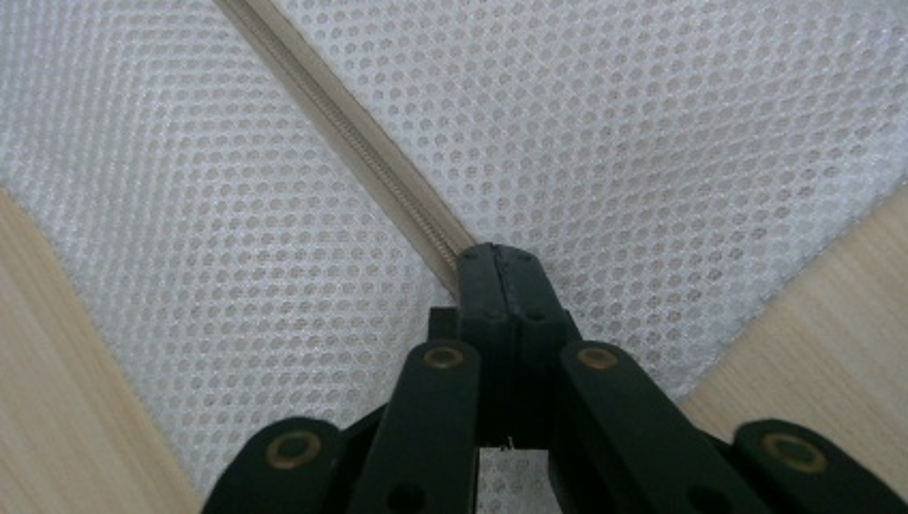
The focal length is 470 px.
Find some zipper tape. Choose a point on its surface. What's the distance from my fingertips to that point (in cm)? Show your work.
Where the fingertips would meet: pixel (490, 283), depth ≈ 11.2 cm
Zipper tape: pixel (343, 129), depth ≈ 12.0 cm
Ahead = object depth - fingertip depth = 12.0 - 11.2 = 0.8 cm
Right of the fingertips ≈ -3.7 cm
Down from the fingertips ≈ -3.9 cm
Straight-line distance = √(ahead² + right² + down²) = √(0.8² + (-3.7)² + (-3.9)²) = 5.4 cm
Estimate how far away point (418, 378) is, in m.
0.065
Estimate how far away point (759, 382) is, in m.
0.105
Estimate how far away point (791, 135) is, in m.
0.105
